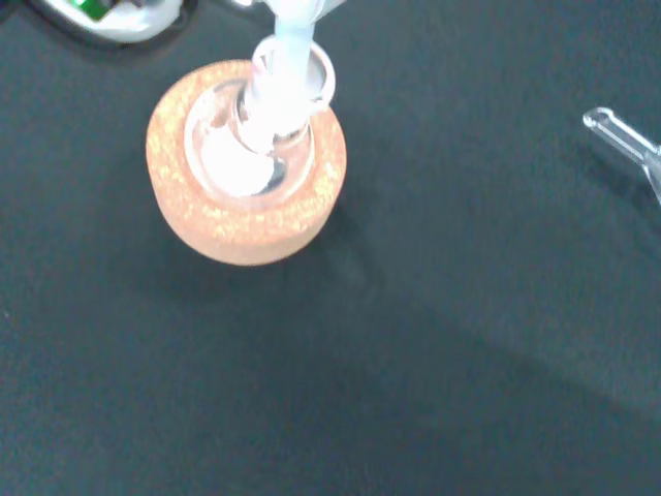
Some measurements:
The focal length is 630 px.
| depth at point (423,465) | 0.254 m |
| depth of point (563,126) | 0.312 m |
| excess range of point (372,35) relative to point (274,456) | 0.062 m |
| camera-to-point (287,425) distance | 0.249 m |
